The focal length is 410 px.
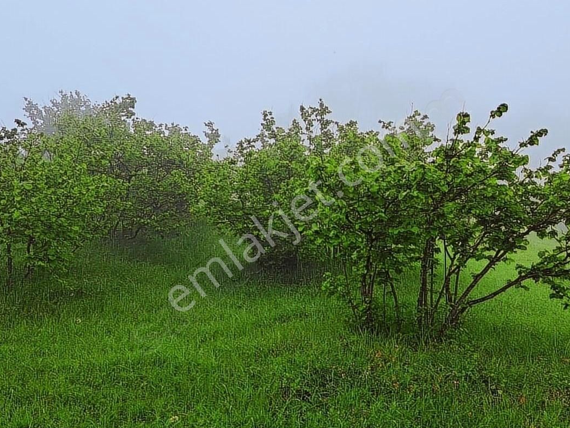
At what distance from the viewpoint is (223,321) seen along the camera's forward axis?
6.62 metres

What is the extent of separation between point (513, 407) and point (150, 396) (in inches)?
154

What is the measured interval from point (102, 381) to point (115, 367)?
29 centimetres

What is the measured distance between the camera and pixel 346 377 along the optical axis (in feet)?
15.4

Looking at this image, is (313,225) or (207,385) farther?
(313,225)

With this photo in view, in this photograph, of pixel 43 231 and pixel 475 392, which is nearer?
pixel 475 392

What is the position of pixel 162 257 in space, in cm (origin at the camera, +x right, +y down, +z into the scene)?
(-305, 109, 1033)

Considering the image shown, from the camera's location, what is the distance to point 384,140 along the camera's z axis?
602 cm

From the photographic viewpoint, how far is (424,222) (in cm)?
508

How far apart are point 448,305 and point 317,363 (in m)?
2.52

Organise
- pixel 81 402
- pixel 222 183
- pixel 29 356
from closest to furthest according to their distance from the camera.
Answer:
pixel 81 402 → pixel 29 356 → pixel 222 183

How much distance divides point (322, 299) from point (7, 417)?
494cm

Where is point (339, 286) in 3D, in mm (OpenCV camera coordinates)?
(802, 1051, 5842)

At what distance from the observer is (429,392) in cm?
441

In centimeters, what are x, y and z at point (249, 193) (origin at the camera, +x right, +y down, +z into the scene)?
(-73, -41, 851)

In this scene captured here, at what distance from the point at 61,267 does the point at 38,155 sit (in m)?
2.21

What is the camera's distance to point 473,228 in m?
5.24

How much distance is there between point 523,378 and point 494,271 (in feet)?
20.6

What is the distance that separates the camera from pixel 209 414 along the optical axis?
4.11 m

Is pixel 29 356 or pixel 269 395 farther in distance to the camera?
pixel 29 356

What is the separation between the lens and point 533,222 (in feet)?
16.7

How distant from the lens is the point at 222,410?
418 centimetres

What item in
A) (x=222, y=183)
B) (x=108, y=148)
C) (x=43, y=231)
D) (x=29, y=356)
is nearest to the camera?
(x=29, y=356)
